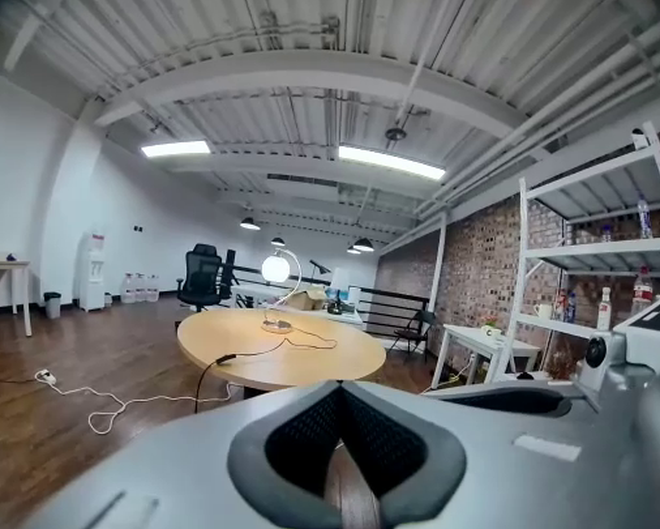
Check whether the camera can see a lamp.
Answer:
yes
